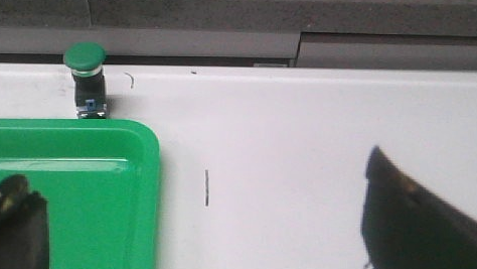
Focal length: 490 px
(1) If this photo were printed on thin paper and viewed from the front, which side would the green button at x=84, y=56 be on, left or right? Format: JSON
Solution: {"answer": "left"}
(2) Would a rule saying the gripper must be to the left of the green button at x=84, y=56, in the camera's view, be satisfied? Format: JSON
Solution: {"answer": "no"}
